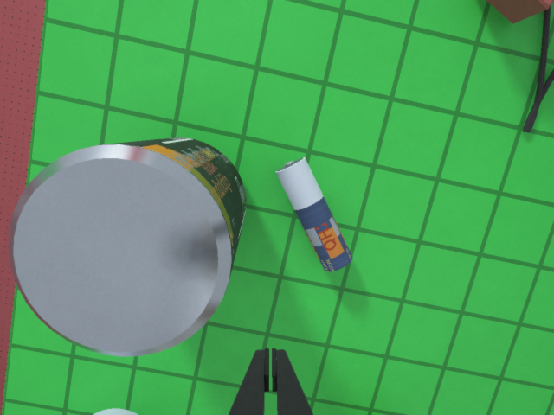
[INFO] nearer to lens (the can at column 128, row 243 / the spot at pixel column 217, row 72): the can at column 128, row 243
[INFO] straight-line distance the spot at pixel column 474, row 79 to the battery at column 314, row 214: 119 mm
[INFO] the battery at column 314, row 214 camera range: 227 mm
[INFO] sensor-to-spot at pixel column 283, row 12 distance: 225 mm
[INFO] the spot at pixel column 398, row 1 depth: 225 mm
